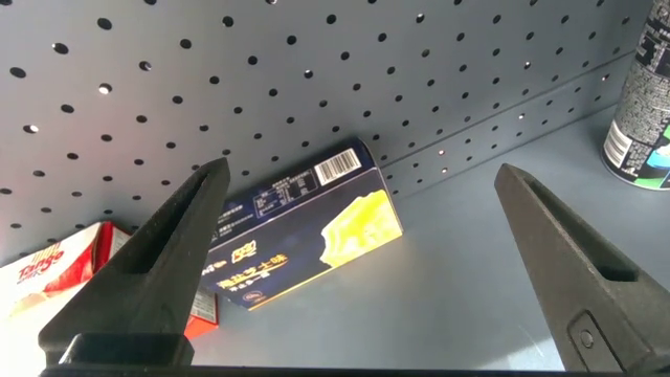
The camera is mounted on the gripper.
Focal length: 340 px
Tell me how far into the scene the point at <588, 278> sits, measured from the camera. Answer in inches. 3.0 inches
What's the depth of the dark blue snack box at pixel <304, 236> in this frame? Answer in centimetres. 25.9 centimetres
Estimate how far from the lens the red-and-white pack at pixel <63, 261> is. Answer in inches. 8.9 inches
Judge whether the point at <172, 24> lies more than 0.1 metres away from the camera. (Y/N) Y
